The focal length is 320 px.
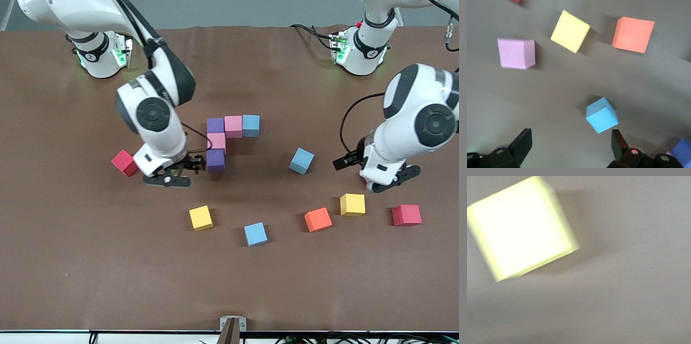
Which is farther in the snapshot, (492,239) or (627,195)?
(627,195)

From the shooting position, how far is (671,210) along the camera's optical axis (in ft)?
1.00

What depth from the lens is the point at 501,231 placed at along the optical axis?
0.873 ft

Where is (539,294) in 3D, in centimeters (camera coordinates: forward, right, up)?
(32.1, -3.9, -3.5)

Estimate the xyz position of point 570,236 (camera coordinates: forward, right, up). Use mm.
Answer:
(318, -7, 23)

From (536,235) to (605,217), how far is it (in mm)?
81

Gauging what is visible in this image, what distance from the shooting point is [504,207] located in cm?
26.6

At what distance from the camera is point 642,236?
309 millimetres

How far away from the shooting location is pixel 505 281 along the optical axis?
325mm

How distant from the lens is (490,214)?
0.27 m

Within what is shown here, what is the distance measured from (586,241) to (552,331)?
96mm

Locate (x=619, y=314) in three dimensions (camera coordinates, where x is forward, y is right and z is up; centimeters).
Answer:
(31.3, 4.1, -5.5)

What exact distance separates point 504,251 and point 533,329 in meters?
0.10

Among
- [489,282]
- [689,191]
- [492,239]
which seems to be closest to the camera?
[492,239]

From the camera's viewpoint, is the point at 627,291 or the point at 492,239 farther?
the point at 627,291

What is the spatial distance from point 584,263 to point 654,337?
103 mm

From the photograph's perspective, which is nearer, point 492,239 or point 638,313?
point 492,239

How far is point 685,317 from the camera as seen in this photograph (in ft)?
1.00

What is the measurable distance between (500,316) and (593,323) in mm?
93

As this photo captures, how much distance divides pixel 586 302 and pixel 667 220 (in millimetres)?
113

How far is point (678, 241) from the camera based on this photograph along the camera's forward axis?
0.30 meters

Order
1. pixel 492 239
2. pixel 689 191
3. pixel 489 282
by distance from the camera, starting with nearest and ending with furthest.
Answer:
pixel 492 239 < pixel 689 191 < pixel 489 282

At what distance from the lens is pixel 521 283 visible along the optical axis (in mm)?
323
